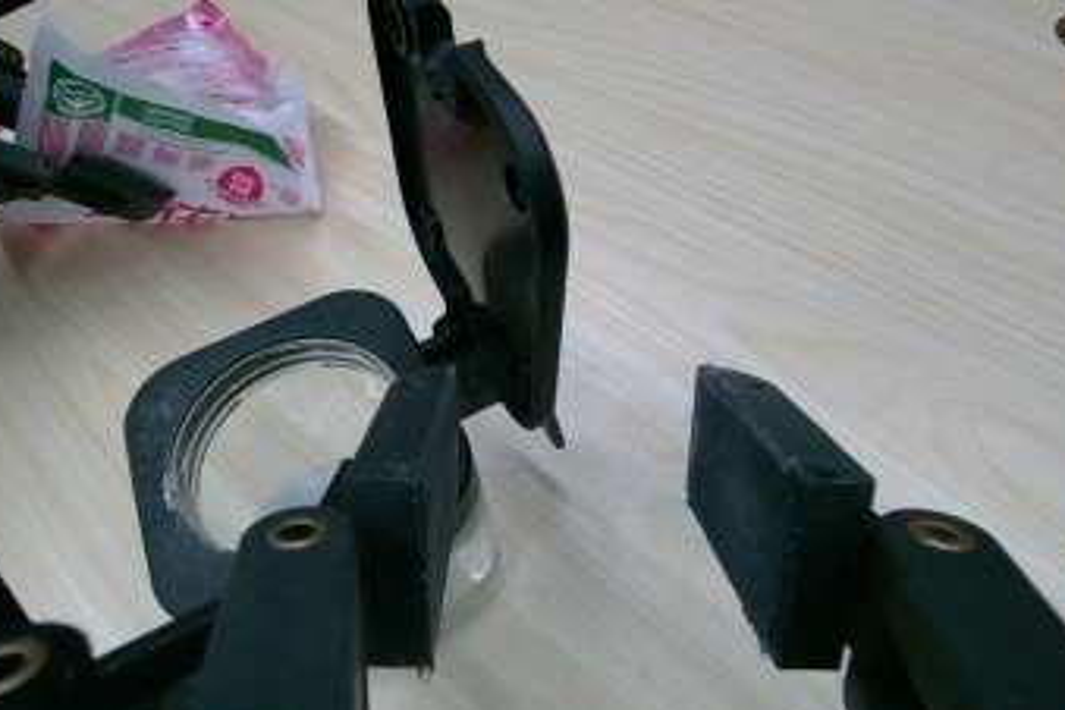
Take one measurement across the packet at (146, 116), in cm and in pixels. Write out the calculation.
True size: about 12.6 cm
Endpoints: (15, 128), (303, 102)
Apparent size = sqrt((303 - 15)^2 + (128 - 102)^2) = 289 px
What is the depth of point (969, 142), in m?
0.31
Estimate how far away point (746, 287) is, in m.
0.27
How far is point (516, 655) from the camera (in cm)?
20.6
